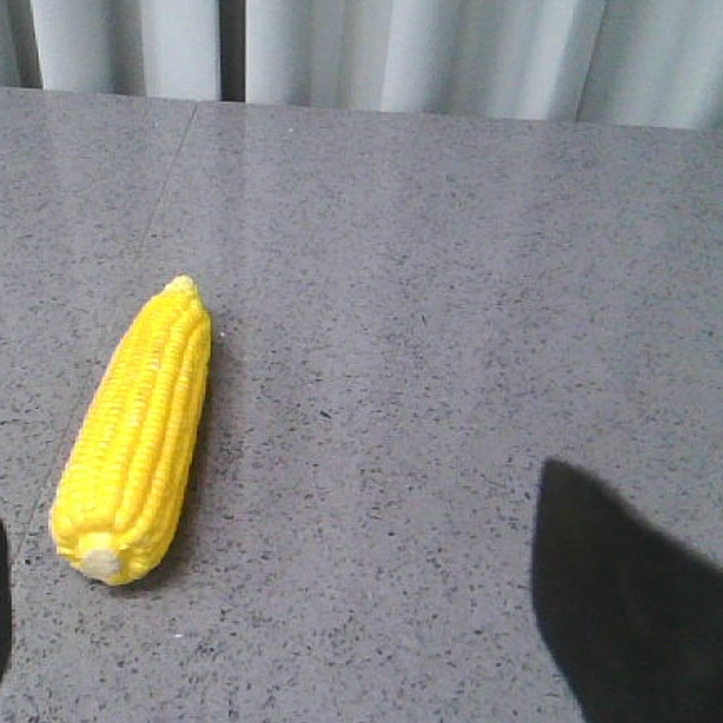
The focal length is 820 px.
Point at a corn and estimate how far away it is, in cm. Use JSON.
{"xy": [119, 500], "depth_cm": 30.5}
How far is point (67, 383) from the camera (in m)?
0.422
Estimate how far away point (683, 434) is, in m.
0.402
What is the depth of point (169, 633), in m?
0.316
